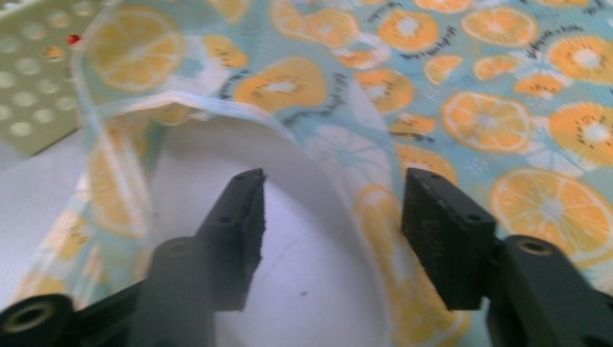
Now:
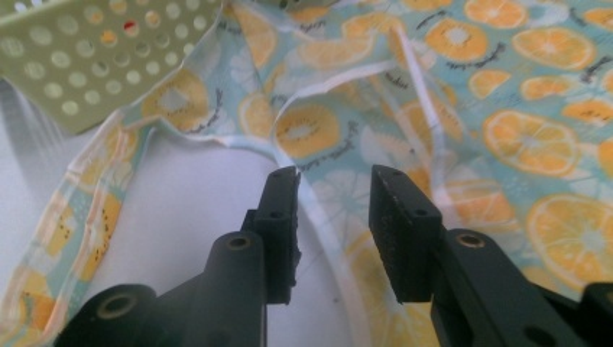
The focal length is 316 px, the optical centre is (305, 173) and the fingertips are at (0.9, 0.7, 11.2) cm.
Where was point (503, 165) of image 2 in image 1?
[464, 147]
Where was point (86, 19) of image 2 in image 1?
[25, 38]
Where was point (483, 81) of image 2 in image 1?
[437, 67]
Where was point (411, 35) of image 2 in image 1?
[364, 29]
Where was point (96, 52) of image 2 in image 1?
[41, 70]
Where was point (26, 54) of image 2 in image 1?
out of view
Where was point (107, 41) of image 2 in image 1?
[52, 57]
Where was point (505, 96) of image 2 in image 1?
[459, 79]
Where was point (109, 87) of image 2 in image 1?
[60, 104]
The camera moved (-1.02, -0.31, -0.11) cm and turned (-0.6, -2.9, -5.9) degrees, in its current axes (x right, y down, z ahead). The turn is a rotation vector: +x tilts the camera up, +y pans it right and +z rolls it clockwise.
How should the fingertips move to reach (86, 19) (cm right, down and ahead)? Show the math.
Same point in image 1: (25, 38)
Lens distortion: small
Without the rotation = (25, 38) rotated by (0.6, 2.9, 5.9) degrees = (66, 13)
Disparity in x = 66 - 86 = -20 px
Pixels from centre = 66 - 305 = -239 px
Depth = (focal length * move right - pixels from centre * move ahead) / disparity = (316 * (-1.02) - (-239) * (-0.11)) / (-20) = (-322.32 - 26.29) / (-20) = -348.61 / (-20) = 17.4 cm
Right of the camera ~ -12.3 cm
Down from the camera ~ -8.6 cm
From the fingertips = (right, down, depth) - fingertips = (-12.3, -8.6, 17.4) - (0.9, 0.7, 11.2) = (-13.2, -9.3, 6.2) cm
Between the fingers? no
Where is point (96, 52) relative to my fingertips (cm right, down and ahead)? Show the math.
Same point in image 1: (41, 70)
Lens distortion: small
Without the rotation = (41, 70) rotated by (0.6, 2.9, 5.9) degrees = (78, 45)
Disparity in x = 78 - 96 = -18 px
Pixels from centre = 78 - 305 = -227 px
Depth = (focal length * move right - pixels from centre * move ahead) / disparity = (316 * (-1.02) - (-227) * (-0.11)) / (-18) = (-322.32 - 24.97) / (-18) = -347.29 / (-18) = 19.3 cm
Right of the camera ~ -13.0 cm
Down from the camera ~ -7.5 cm
From the fingertips = (right, down, depth) - fingertips = (-13.0, -7.5, 19.3) - (0.9, 0.7, 11.2) = (-13.9, -8.2, 8.1) cm
Between the fingers? no
